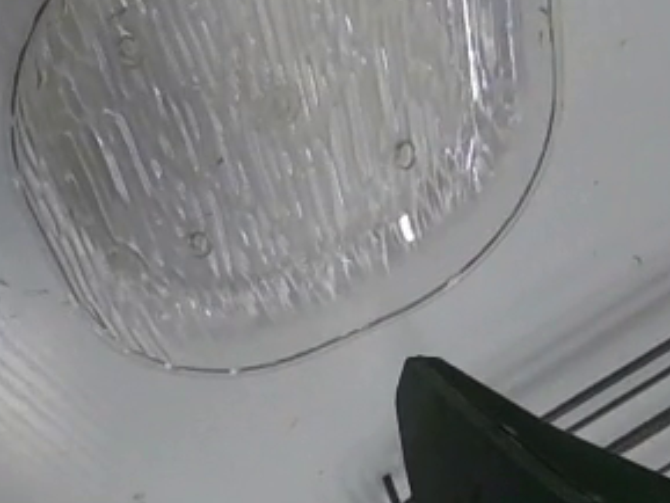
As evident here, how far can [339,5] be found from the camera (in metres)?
0.237

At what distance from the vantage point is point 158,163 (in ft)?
0.786

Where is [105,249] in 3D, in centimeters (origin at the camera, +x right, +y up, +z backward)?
(-6.4, 0.1, -24.7)

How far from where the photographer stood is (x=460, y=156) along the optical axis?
0.282m

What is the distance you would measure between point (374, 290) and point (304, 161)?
5.9 centimetres

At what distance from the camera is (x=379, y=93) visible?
0.257 m

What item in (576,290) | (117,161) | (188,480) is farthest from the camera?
(576,290)

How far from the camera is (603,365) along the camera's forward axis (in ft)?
1.215

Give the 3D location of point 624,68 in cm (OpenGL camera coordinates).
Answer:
(8.5, 5.5, -29.0)

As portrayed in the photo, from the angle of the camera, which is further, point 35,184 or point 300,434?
point 300,434

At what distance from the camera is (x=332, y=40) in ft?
0.794

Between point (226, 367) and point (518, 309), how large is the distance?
0.108 meters

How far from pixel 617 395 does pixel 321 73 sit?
207 millimetres

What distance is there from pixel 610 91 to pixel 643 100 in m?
0.014

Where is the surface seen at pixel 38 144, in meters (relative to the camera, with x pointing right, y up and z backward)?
(-0.075, 0.027, -0.222)

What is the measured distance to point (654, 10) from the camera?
283 mm

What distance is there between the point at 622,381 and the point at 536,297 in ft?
0.238

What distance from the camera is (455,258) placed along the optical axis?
12.02 inches

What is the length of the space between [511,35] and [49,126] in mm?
131

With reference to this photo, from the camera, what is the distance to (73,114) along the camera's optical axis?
0.728 feet

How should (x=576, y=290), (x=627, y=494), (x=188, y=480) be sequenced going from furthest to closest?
(x=576, y=290), (x=188, y=480), (x=627, y=494)

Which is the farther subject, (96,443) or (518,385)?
(518,385)

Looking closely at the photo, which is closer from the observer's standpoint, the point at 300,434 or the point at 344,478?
the point at 300,434
